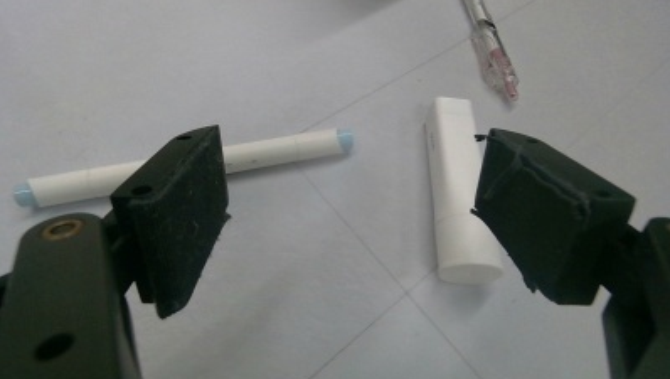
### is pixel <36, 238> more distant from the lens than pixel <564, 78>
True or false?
False.

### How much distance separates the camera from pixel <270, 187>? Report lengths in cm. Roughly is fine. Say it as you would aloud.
Seventeen centimetres.

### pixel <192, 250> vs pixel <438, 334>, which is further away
Pixel <438, 334>.

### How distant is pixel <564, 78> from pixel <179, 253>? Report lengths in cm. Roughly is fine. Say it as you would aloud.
Twenty-five centimetres.

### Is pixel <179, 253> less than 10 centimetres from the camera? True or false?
True.

